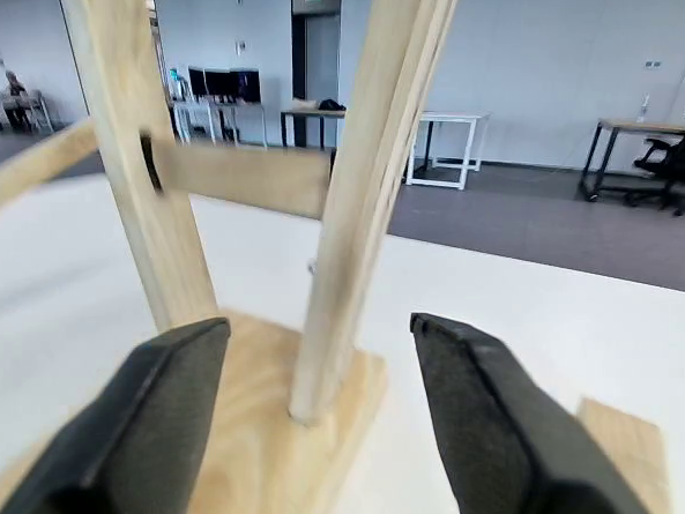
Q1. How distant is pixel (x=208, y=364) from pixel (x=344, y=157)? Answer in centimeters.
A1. Roughly 8.6cm in a straight line.

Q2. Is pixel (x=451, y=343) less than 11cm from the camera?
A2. yes

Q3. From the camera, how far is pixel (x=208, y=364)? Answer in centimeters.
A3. About 8.4cm.

